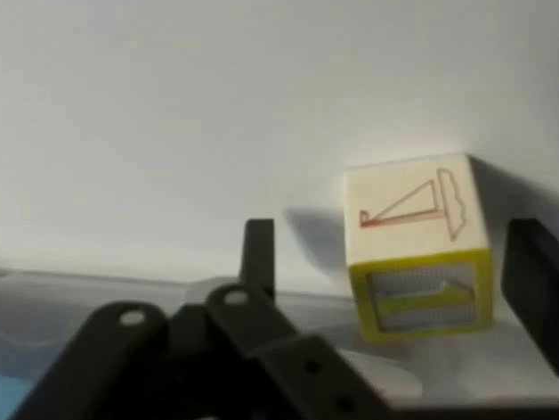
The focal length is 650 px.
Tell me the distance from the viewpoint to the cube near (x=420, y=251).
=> roughly 142 millimetres
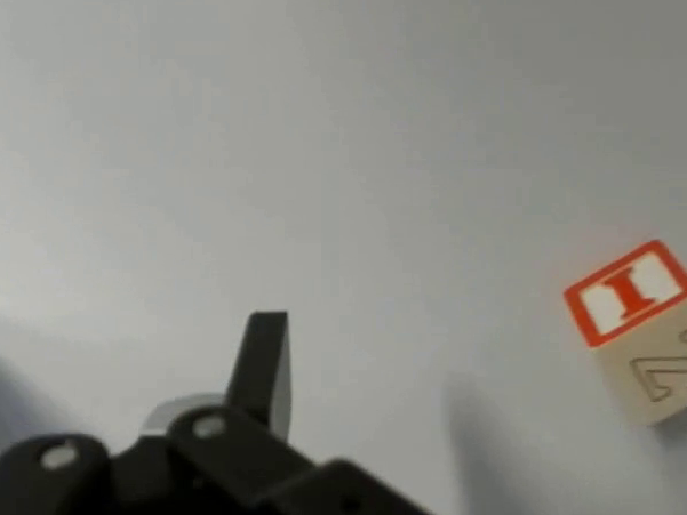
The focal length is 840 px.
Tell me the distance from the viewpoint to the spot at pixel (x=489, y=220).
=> roughly 224 millimetres
